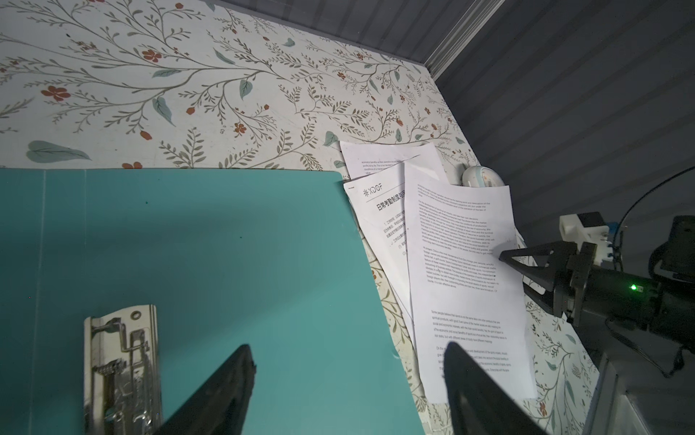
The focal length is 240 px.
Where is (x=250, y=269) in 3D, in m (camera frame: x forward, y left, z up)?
(0.219, 0.087, -0.044)

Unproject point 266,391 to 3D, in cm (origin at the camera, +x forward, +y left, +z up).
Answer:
(19.0, 6.4, -12.6)

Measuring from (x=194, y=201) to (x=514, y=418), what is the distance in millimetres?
244

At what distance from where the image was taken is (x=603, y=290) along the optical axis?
0.291m

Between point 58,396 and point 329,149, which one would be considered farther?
point 329,149

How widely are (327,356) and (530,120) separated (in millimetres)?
608

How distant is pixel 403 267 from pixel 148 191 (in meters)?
0.273

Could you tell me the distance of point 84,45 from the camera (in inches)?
8.81

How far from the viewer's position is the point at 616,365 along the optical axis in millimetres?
495

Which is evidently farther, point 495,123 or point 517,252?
point 495,123

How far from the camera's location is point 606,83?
43.8cm

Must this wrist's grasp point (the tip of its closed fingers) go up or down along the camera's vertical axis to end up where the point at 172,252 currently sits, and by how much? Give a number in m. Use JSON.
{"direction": "up", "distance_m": 0.025}

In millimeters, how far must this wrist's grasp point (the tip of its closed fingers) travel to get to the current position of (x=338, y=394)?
154

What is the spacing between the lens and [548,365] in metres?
0.386

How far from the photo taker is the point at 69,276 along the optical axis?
0.528 ft

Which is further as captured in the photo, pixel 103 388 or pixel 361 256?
pixel 361 256

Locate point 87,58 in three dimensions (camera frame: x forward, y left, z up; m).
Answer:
(0.221, 0.236, 0.135)

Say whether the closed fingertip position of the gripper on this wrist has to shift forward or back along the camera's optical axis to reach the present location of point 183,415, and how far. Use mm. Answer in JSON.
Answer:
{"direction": "back", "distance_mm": 32}

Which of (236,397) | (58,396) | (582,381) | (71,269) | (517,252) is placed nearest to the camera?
(236,397)

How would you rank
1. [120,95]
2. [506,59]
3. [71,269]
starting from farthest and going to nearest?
[506,59] → [120,95] → [71,269]

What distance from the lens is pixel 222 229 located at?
0.220 meters

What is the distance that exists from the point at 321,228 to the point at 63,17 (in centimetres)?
30.0

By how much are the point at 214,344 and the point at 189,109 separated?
0.215 metres

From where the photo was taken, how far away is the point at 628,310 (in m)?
0.275

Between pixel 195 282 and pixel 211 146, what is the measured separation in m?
0.128

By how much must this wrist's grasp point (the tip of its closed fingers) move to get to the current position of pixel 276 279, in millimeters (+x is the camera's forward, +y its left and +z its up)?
(132, 66, -2)

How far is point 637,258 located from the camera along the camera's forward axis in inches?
17.44
